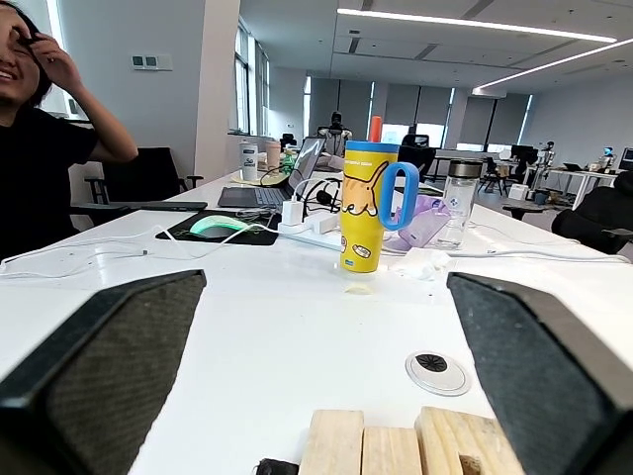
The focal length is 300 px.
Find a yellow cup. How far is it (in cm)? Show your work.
Pixel: (368, 158)
Endpoints: (357, 271), (373, 142)
Size in pixels = sqrt((373 - 357)^2 + (271 - 142)^2) = 130 px
Real size: about 20.2 cm
Depth = focal length * real size / size in pixels = 300 * 20.2 / 130 = 46.6 cm
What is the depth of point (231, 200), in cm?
94.1
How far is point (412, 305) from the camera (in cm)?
40.8
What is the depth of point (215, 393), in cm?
24.7
